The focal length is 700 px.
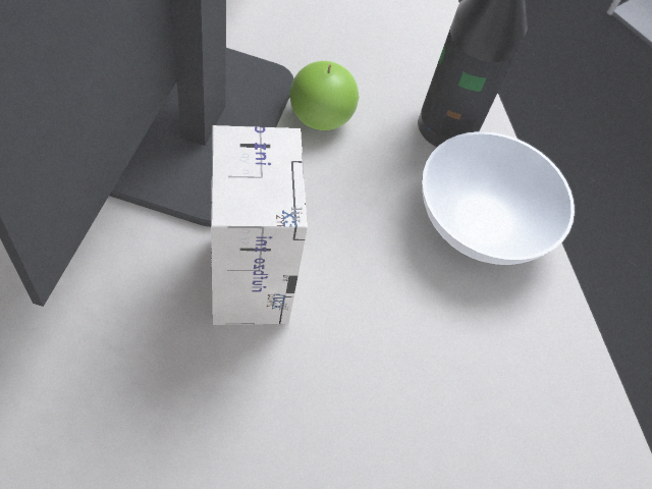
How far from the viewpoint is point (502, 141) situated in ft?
2.259

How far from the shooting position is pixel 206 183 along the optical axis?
0.660 metres

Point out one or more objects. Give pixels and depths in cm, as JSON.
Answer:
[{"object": "monitor", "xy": [87, 111], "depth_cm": 46.7}, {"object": "box", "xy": [256, 223], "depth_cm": 47.2}, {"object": "bowl", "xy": [496, 198], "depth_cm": 70.3}]

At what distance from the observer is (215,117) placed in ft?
2.257

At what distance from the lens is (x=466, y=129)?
70.7cm

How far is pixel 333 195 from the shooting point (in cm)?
68.5

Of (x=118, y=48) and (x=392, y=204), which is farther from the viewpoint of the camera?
(x=392, y=204)

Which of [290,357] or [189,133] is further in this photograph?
[189,133]

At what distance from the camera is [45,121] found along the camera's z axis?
0.417 metres

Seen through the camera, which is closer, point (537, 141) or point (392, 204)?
point (392, 204)

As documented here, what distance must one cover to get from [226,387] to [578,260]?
1404mm

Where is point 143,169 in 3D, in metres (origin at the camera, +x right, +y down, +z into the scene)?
(-0.171, -0.070, 0.659)

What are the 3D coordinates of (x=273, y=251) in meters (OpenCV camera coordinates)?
(-0.037, 0.005, 0.499)

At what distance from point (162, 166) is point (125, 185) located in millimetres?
39

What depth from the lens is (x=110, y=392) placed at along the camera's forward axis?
0.555 meters

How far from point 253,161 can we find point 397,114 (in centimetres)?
29.6

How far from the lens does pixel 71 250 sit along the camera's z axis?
51.5 centimetres

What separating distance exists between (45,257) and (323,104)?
311 mm
